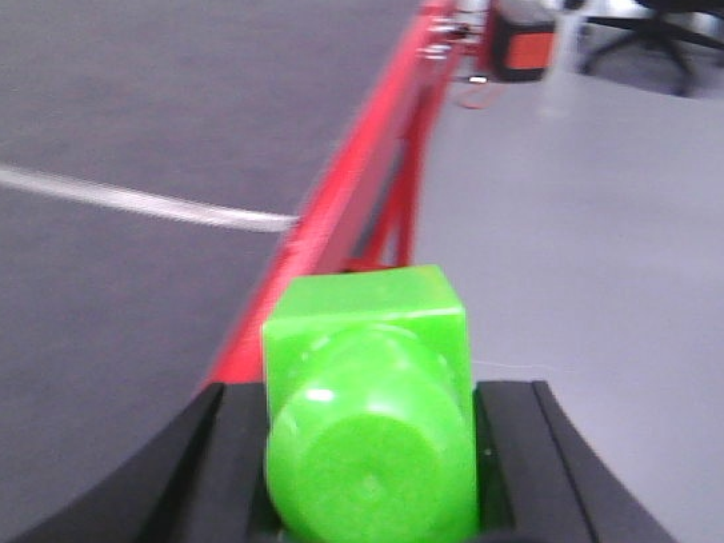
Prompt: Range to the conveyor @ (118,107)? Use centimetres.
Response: around 83.6 centimetres

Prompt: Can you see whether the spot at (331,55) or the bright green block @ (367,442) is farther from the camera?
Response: the spot at (331,55)

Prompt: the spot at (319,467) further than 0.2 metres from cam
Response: no

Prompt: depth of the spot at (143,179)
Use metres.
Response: around 0.716 metres

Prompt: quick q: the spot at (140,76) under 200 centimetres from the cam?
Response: yes

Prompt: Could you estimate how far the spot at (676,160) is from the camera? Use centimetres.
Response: around 221.9 centimetres

